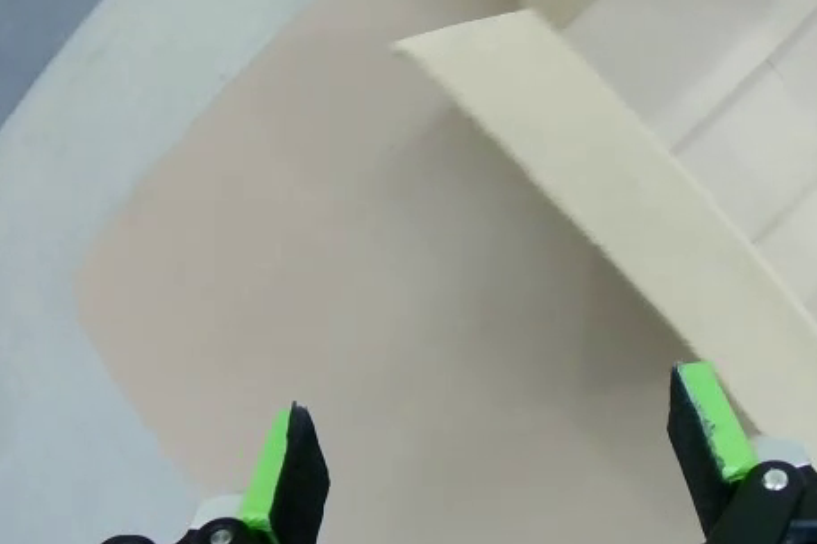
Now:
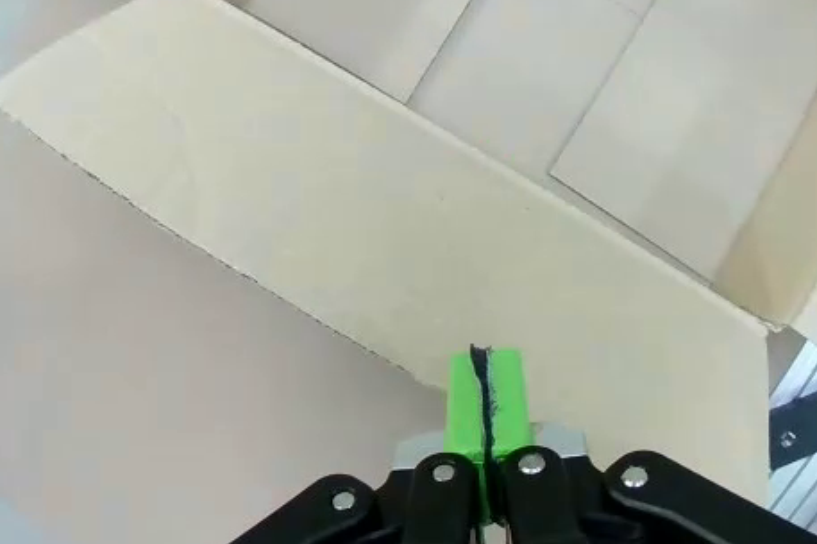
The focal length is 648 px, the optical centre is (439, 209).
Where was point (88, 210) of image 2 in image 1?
[351, 164]
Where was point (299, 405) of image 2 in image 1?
[486, 381]
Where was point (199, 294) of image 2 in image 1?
[432, 264]
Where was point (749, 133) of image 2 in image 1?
out of view
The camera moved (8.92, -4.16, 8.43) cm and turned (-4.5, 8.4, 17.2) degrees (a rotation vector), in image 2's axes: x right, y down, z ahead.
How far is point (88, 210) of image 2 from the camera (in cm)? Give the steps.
Same point in image 1: (351, 164)
Lens distortion: too large to triangulate
Depth by eye ≈ 40.8 cm
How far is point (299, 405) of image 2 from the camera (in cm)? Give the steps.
Same point in image 1: (486, 381)
Lens distortion: too large to triangulate
Depth by eye ≈ 40.8 cm
